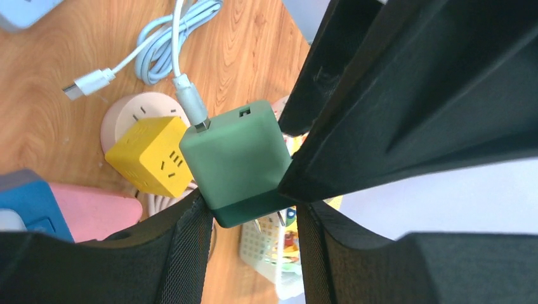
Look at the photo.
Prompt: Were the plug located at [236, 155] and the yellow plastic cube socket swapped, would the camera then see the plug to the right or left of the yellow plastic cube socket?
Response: left

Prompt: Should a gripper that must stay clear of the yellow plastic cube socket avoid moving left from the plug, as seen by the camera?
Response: yes

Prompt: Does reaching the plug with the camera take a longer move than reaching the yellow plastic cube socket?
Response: no

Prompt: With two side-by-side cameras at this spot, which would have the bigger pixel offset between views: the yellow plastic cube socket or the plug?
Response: the plug

